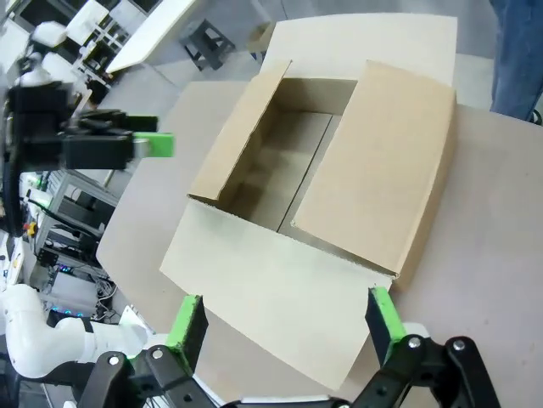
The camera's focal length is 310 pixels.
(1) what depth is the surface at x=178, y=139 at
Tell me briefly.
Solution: Estimated at 29.9 in.
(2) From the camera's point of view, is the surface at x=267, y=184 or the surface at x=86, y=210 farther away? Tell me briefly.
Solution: The surface at x=86, y=210, by depth.
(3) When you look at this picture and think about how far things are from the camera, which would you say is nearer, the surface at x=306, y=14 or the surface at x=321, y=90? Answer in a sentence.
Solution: I'd say the surface at x=321, y=90.
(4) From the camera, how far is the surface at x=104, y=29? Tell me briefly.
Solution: Looks like 129.3 in.
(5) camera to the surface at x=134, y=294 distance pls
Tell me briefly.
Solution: Approximately 24.9 in.
